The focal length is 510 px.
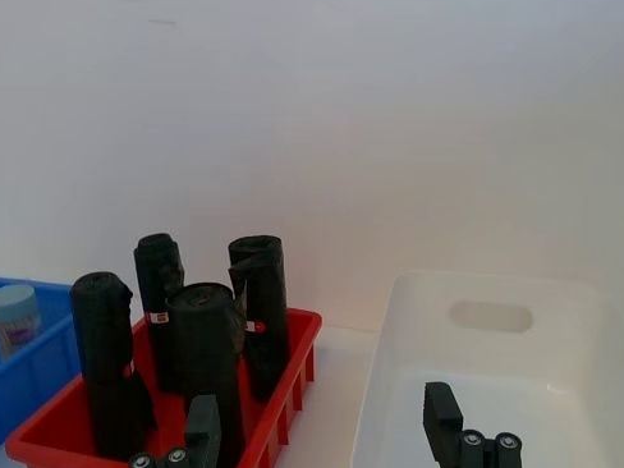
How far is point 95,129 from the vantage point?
0.619 m

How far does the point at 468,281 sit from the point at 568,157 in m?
0.151

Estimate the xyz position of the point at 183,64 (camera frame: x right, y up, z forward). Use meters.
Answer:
(-0.142, 0.187, 0.558)

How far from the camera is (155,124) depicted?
59.4 centimetres

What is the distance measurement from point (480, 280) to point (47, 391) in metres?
0.438

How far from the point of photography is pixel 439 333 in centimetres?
51.0

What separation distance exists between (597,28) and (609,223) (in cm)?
18.1

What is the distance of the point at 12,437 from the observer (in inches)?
13.68

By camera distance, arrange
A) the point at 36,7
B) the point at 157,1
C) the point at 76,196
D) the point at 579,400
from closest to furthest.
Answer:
1. the point at 579,400
2. the point at 157,1
3. the point at 36,7
4. the point at 76,196

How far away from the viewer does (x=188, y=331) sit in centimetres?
33.5

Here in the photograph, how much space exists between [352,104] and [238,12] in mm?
150

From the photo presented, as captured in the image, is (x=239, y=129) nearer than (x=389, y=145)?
No

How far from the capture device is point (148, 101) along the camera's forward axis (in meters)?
0.585

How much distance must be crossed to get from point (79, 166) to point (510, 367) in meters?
0.563

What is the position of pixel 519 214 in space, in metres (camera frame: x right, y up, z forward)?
(0.212, 0.020, 0.514)

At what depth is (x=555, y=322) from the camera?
0.476m

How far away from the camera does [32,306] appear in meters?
0.524

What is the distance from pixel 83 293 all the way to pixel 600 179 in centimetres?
46.4

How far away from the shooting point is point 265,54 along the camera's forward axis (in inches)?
20.82

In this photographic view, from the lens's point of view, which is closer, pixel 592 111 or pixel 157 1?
pixel 592 111

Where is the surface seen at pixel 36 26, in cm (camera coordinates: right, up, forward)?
(-32.2, 24.3, 58.9)

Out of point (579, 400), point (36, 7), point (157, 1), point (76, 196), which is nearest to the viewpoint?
point (579, 400)

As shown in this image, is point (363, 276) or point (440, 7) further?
point (363, 276)
